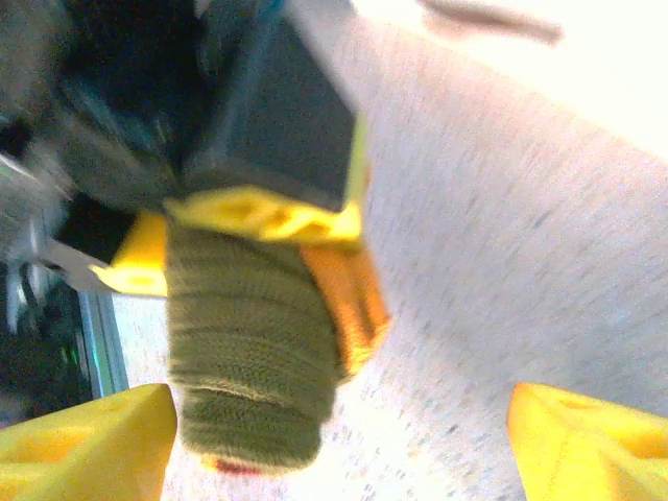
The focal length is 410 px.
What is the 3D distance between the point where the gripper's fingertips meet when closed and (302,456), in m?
0.02

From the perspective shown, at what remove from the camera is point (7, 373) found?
0.29m

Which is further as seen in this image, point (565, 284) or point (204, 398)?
point (565, 284)

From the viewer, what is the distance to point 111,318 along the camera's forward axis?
350mm

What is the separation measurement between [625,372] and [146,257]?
0.20 meters

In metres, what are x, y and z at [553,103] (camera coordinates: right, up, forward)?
(0.138, 0.095, 0.255)

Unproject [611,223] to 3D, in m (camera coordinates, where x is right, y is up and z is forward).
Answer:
(0.144, 0.016, 0.212)

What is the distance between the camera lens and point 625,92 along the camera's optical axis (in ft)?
0.67

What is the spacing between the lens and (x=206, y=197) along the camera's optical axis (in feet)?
0.28

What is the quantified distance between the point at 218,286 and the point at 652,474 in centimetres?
9.0

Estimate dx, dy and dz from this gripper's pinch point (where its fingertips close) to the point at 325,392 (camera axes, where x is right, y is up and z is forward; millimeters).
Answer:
(-4, -3, 19)

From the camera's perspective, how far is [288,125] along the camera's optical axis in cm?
8.6

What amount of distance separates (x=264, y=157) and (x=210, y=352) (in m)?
0.05

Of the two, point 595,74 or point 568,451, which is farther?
point 595,74

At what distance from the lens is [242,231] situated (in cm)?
10.2

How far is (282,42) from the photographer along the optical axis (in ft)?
0.30

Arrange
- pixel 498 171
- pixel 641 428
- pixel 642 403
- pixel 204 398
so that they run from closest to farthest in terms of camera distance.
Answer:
pixel 641 428 → pixel 204 398 → pixel 642 403 → pixel 498 171

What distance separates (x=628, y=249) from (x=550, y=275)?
38 millimetres

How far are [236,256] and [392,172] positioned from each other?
0.20 meters

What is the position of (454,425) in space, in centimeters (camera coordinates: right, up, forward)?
(6.0, -8.6, 20.4)

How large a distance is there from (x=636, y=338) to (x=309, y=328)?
16.6 cm

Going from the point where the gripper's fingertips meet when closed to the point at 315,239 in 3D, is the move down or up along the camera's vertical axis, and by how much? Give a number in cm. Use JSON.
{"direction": "up", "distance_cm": 3.9}

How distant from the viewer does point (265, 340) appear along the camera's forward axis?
0.10 meters

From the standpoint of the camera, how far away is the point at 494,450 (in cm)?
19.2

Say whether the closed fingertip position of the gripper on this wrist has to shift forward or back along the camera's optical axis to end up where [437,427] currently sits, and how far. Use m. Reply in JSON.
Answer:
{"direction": "forward", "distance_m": 0.114}

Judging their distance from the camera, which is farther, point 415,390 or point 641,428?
point 415,390

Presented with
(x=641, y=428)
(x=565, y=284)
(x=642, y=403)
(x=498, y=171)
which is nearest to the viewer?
(x=641, y=428)
